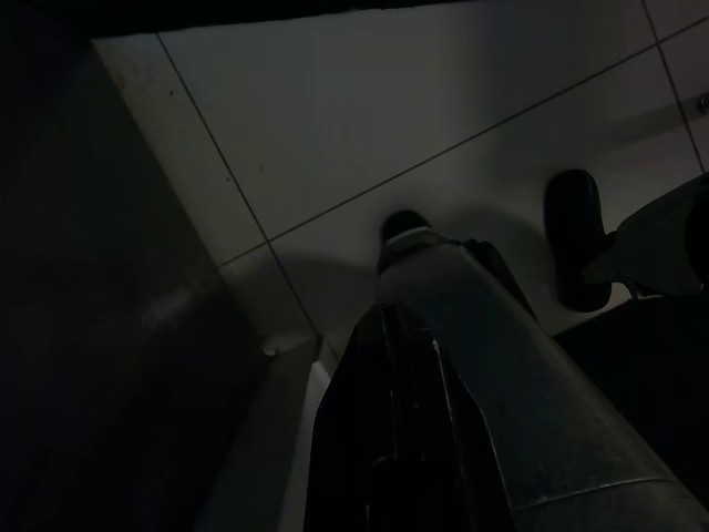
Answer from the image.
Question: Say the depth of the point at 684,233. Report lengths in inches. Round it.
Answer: 15 in

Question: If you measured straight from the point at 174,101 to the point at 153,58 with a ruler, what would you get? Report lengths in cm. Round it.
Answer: 5 cm

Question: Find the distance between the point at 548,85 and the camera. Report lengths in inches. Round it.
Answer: 23 in

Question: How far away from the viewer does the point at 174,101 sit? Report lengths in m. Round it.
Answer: 0.55 m

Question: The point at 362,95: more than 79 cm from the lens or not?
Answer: No

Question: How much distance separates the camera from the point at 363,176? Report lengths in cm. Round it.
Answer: 59 cm

